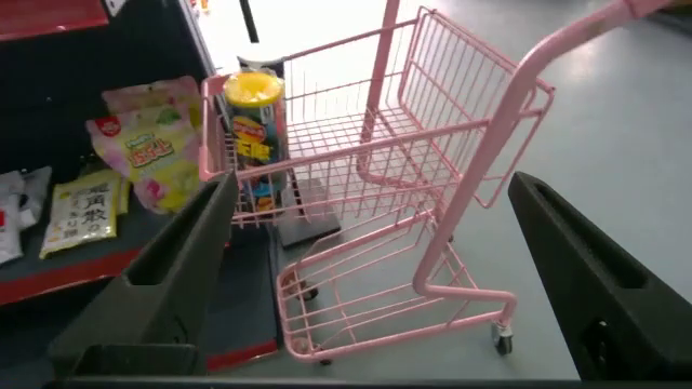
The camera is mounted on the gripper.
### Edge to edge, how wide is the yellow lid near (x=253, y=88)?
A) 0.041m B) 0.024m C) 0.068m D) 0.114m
C)

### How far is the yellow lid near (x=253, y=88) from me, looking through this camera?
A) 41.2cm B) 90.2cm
A)

